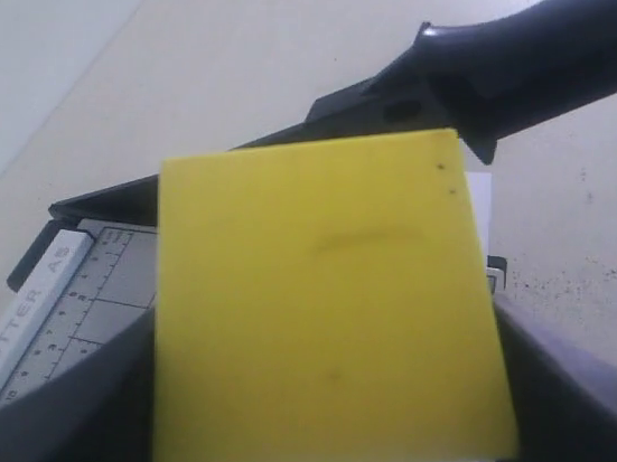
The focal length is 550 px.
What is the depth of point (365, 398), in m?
0.097
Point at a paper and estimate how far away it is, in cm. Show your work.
Pixel: (327, 337)
Endpoints: (157, 323), (487, 292)
Span in the image = sqrt((487 - 157)^2 + (323 - 292)^2) = 331 px
True span: about 6.1 cm
Distance from the camera = focal length * true span / span in the image = 550 * 6.1 / 331 = 10.1 cm
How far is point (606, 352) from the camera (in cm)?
23.4
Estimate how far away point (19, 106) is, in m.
0.432
